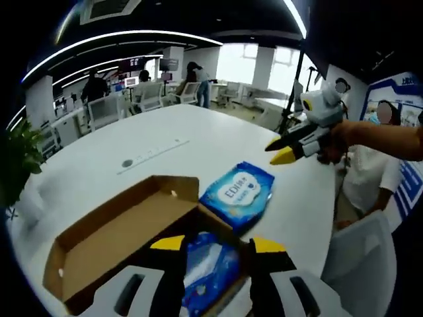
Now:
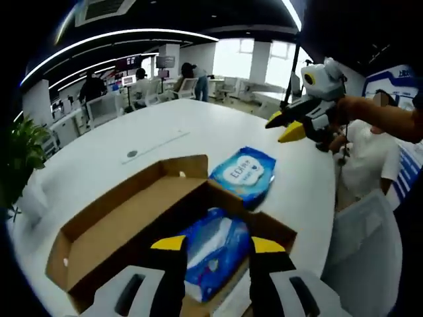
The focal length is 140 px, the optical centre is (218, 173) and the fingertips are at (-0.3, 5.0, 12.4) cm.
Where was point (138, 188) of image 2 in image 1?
[131, 203]
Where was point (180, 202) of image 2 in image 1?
[168, 228]
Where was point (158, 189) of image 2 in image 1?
[150, 206]
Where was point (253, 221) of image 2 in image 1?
[244, 247]
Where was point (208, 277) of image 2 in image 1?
[195, 300]
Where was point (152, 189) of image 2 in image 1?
[145, 205]
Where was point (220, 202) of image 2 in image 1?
[211, 226]
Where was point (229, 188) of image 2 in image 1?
[223, 209]
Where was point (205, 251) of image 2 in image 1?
[193, 276]
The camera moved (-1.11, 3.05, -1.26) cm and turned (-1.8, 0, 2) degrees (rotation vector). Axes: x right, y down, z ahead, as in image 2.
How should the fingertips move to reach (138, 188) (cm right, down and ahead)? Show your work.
Same point in image 1: (131, 203)
Lens distortion: too large to triangulate
Depth by eye ≈ 26.8 cm
Right of the camera ≈ -17.5 cm
Down from the camera ≈ 3.2 cm
From the fingertips = (right, down, depth) - fingertips = (-17.5, 3.2, 26.8) - (-0.3, 5.0, 12.4) = (-17.2, -1.8, 14.4) cm
Between the fingers? no
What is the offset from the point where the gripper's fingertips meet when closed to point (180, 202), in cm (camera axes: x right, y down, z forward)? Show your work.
Same point in image 1: (168, 228)
Lens distortion: too large to triangulate
Depth by eye ≈ 18.1 cm
Right of the camera ≈ -5.2 cm
Down from the camera ≈ 3.9 cm
From the fingertips = (right, down, depth) - fingertips = (-5.2, 3.9, 18.1) - (-0.3, 5.0, 12.4) = (-4.9, -1.1, 5.7) cm
Between the fingers? no
